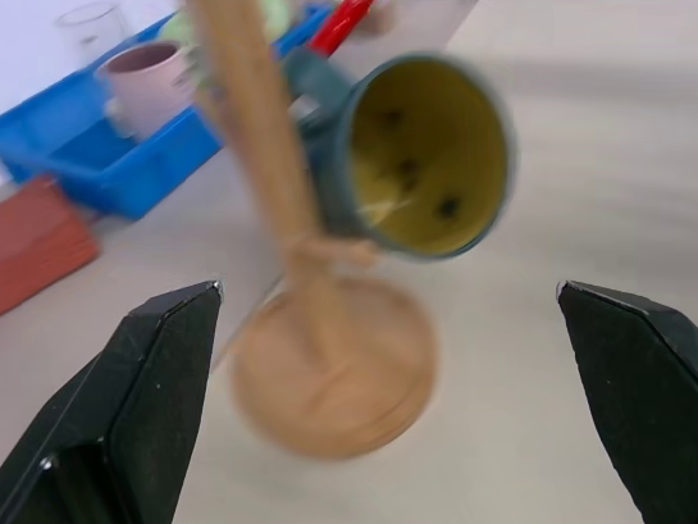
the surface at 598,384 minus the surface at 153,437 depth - 2.1 centimetres.
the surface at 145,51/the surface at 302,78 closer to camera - The surface at 302,78.
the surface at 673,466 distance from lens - 6.8 centimetres.
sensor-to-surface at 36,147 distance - 56.1 centimetres.
